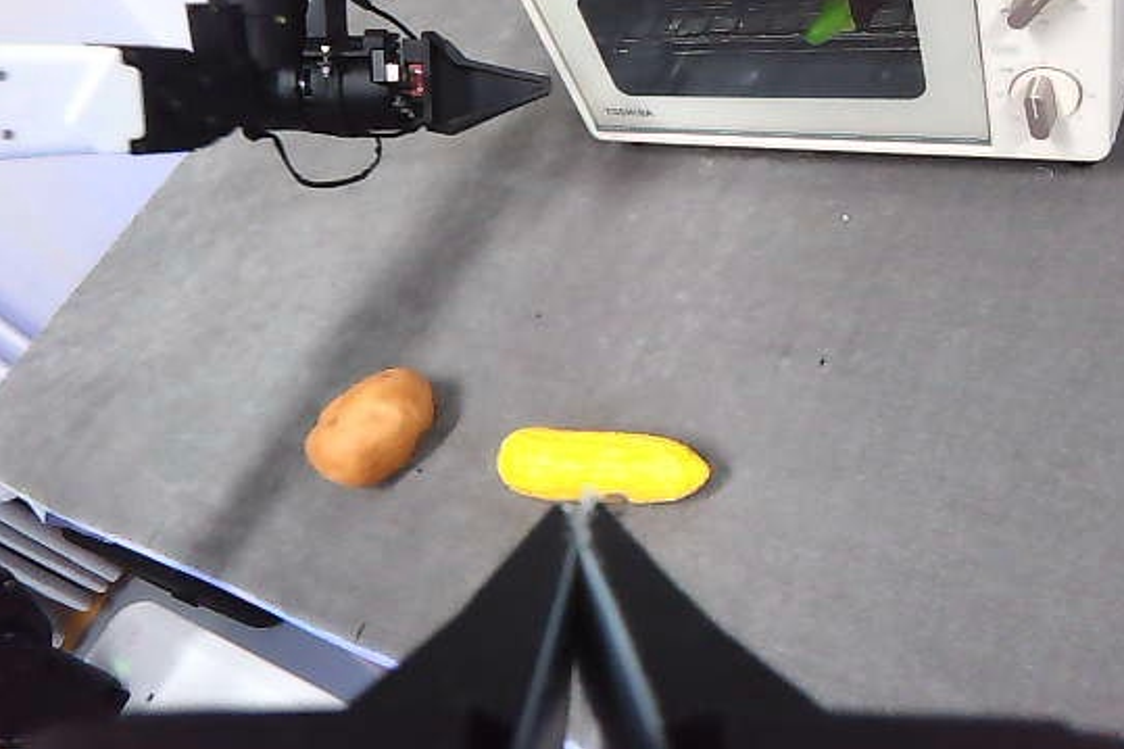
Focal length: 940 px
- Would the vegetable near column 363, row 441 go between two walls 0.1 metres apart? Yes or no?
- yes
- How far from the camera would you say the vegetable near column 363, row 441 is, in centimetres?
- The vegetable near column 363, row 441 appears at a camera distance of 61.7 centimetres.
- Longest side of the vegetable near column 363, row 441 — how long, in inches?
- Along its longest axis, the vegetable near column 363, row 441 measures 3.6 inches.
